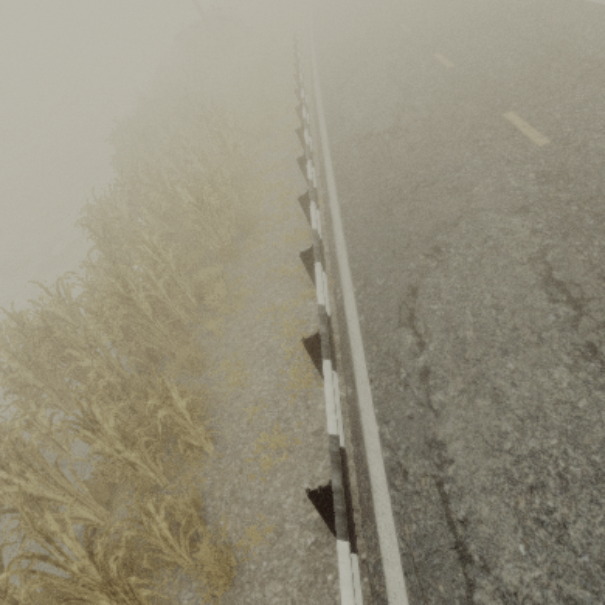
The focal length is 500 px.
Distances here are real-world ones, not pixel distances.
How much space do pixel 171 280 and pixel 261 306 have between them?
190 cm

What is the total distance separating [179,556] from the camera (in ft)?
18.0

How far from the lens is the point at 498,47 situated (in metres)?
13.1

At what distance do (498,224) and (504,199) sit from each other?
25.2 inches

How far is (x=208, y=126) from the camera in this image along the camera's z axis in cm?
1687

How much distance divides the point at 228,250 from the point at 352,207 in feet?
8.95

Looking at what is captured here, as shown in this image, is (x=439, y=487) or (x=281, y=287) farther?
(x=281, y=287)

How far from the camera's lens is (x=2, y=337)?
940 centimetres

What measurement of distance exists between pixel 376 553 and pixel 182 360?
13.4ft

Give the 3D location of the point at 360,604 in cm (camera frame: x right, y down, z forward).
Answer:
(39, 222, 402)

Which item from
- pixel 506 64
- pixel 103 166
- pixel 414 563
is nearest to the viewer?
pixel 414 563

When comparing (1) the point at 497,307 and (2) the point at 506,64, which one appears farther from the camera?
(2) the point at 506,64

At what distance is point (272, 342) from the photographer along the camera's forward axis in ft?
26.3

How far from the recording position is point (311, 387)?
273 inches

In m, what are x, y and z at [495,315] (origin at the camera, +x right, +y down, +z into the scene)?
(2.24, 0.12, 6.40)

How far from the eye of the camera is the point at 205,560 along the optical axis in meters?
4.97

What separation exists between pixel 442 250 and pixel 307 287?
2264 millimetres

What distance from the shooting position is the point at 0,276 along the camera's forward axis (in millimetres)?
18181

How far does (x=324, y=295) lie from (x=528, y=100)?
21.3 feet

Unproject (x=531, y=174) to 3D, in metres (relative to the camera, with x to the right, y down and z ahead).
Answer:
(3.50, -2.05, 8.26)

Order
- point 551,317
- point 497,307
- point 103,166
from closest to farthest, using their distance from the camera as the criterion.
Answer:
point 551,317, point 497,307, point 103,166

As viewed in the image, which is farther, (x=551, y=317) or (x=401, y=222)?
(x=401, y=222)

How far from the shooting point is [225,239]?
1052 cm
